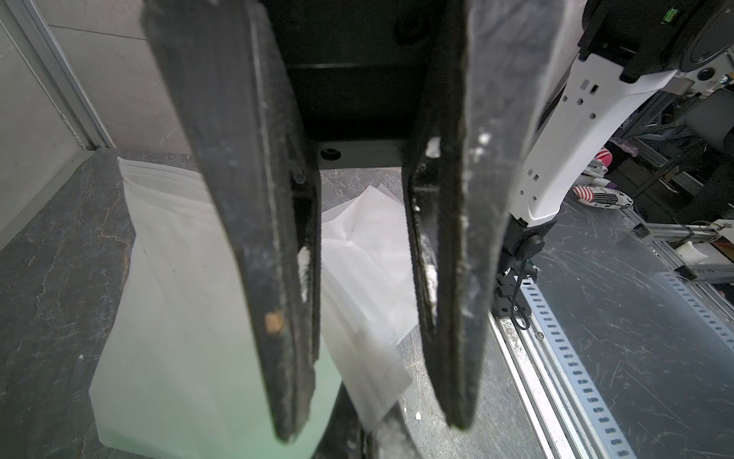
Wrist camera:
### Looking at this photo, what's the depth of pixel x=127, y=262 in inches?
14.7 in

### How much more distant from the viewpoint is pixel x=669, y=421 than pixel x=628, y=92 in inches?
5.7 in

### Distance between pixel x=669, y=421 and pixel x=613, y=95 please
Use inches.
17.9 in

